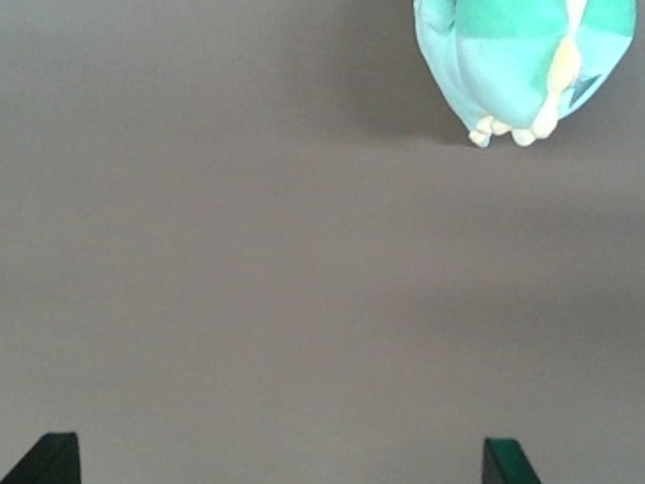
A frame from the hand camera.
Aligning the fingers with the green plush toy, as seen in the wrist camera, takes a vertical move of 0.129 meters up.
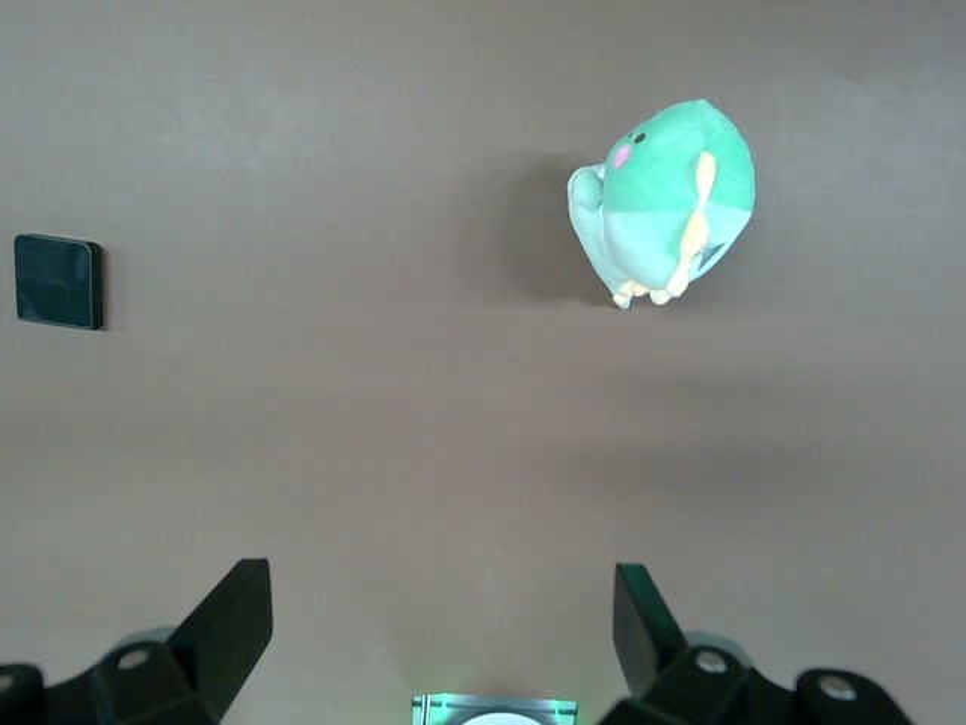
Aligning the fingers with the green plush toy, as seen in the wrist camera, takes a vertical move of 0.134 meters up.
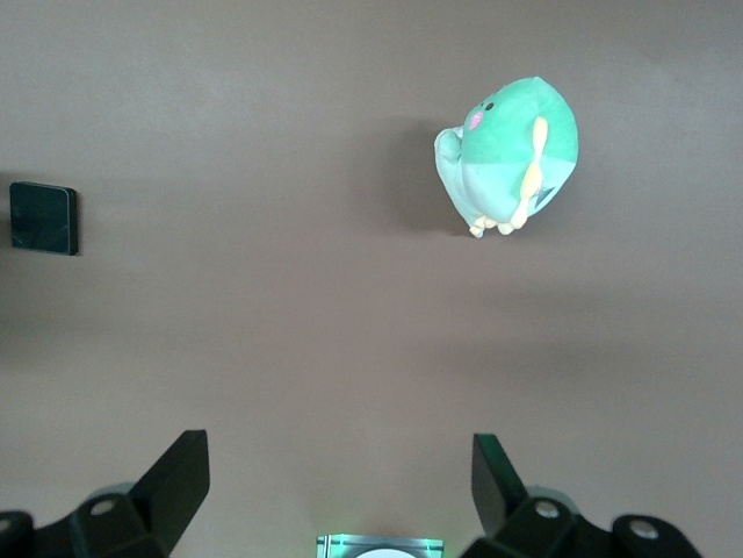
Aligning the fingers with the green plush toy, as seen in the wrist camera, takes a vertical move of 0.134 meters up.
